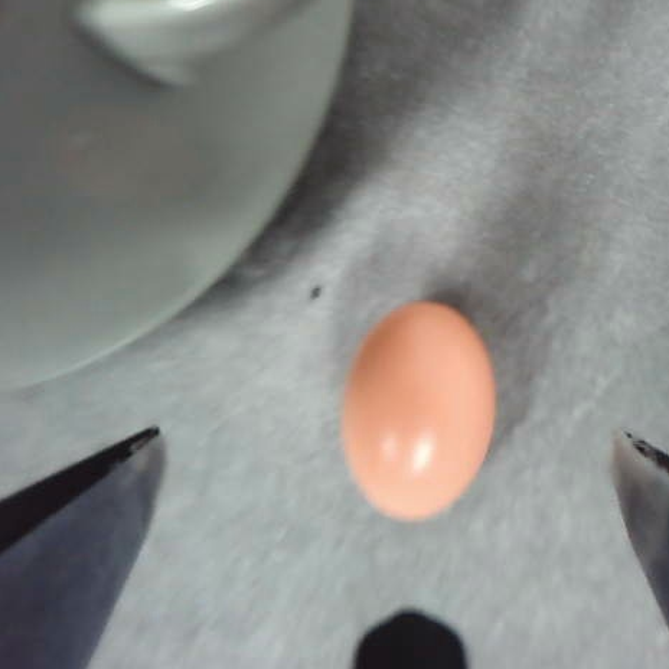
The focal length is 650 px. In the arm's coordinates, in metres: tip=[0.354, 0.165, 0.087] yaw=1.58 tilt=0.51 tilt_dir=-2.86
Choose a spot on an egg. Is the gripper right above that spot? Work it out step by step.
Egg: at (418, 408)
Spot straight below the gripper: (421, 436)
Error right in the picture: about -0.001 m
Error up in the picture: about 0.007 m
Picture right, in the arm's axes = (cos(yaw), sin(yaw)) = (cos(1.58), sin(1.58)) = (-0.009, 1.000)
Picture up, in the arm's axes = (-sin(yaw), cos(yaw)) = (-1.000, -0.009)
Move = error right * picture right + error up * picture up = -0.001 * (-0.009, 1.000) + 0.007 * (-1.000, -0.009) = (-0.007, -0.001) m
Target = tip + move = (0.354, 0.165) + (-0.007, -0.001) = (0.347, 0.164) m
Distance to move = sqrt((-0.007)^2 + (-0.001)^2) = 0.007 m
Lined up (within 0.02 m)? 0.007 < 0.02, so yes
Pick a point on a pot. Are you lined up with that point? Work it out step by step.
Pot: at (103, 165)
Spot straight below the gripper: (421, 436)
Error right in the picture: about -0.053 m
Error up in the picture: about 0.052 m
Picture right, in the arm's axes = (cos(yaw), sin(yaw)) = (cos(1.58), sin(1.58)) = (-0.009, 1.000)
Picture up, in the arm's axes = (-sin(yaw), cos(yaw)) = (-1.000, -0.009)
Move = error right * picture right + error up * picture up = -0.053 * (-0.009, 1.000) + 0.052 * (-1.000, -0.009) = (-0.052, -0.053) m
Target = tip + move = (0.354, 0.165) + (-0.052, -0.053) = (0.302, 0.112) m
Distance to move = sqrt((-0.052)^2 + (-0.053)^2) = 0.074 m
Lined up (within 0.02 m)? 0.074 >= 0.02, so no
